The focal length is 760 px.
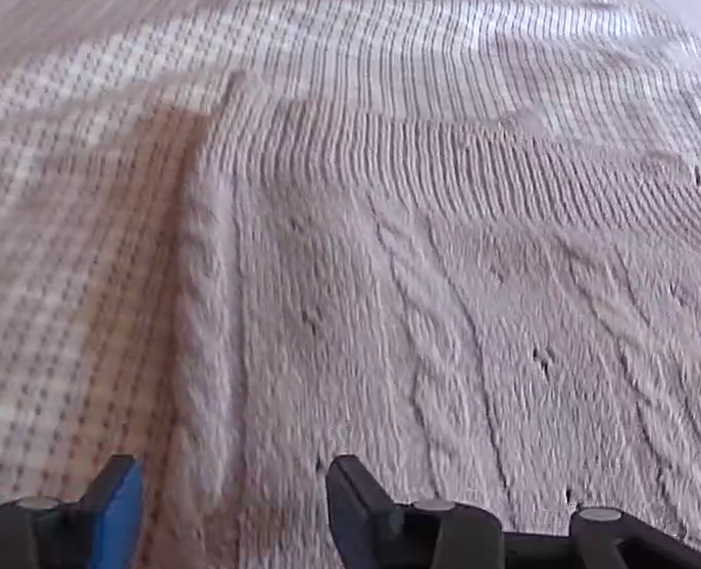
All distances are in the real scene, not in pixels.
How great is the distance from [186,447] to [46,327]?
0.069m

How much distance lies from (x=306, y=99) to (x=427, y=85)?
0.282ft

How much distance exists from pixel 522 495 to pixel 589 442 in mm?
34

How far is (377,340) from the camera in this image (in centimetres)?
23.4

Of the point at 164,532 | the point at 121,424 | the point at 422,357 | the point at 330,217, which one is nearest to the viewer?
the point at 164,532

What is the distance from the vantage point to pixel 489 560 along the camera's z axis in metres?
0.088

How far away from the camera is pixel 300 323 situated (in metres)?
0.233

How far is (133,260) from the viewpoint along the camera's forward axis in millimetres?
262

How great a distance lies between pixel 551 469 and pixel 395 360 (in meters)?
0.059

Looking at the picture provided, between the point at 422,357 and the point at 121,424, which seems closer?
the point at 121,424

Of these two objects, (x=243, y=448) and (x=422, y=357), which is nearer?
(x=243, y=448)

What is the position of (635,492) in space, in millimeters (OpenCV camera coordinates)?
(89, 62, 216)

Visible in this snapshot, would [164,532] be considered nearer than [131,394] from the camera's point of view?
Yes

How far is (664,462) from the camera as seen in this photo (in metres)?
0.227

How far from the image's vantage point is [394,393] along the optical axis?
221mm

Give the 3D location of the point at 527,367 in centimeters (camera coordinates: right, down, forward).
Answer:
(5.8, 2.7, 24.5)

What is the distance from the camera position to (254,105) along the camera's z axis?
0.343 metres

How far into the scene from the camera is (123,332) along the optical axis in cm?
23.3

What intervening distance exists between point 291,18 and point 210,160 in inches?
6.22

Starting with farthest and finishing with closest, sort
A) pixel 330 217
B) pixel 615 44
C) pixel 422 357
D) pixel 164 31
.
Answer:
pixel 615 44 → pixel 164 31 → pixel 330 217 → pixel 422 357

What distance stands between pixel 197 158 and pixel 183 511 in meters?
0.157

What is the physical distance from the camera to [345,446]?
201 millimetres

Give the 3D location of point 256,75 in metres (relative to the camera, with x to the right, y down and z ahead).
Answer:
(-0.046, -0.106, 0.374)
